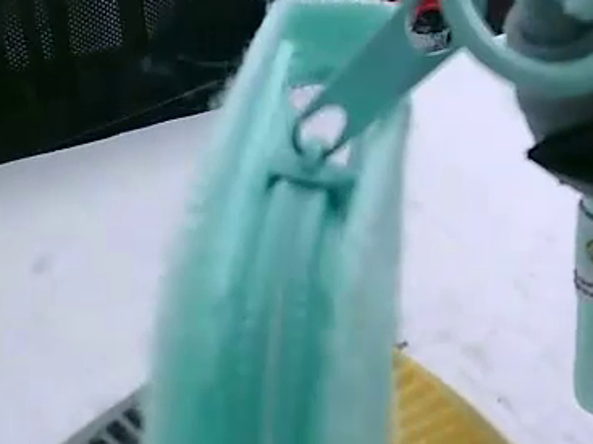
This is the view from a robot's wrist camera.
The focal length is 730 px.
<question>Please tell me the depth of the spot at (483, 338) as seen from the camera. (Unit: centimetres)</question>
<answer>35.0cm.</answer>
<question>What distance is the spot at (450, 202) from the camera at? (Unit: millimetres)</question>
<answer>438mm.</answer>
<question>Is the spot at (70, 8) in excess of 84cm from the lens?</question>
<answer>No.</answer>
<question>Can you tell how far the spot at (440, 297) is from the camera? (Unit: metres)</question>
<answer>0.372m.</answer>
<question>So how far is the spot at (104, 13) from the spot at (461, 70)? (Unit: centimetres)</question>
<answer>28.1cm.</answer>
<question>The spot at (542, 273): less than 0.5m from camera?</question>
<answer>Yes.</answer>
